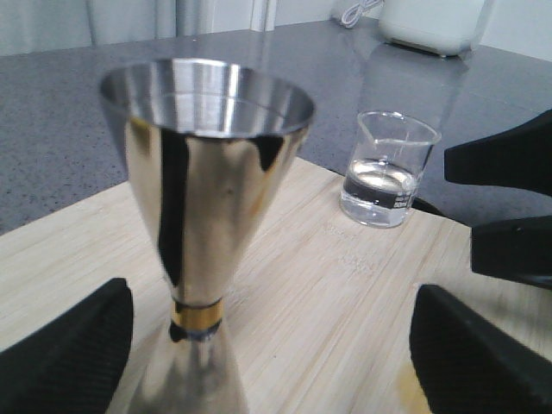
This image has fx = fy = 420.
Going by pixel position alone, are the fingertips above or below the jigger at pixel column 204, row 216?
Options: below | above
below
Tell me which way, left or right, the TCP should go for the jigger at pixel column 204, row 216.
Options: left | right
left
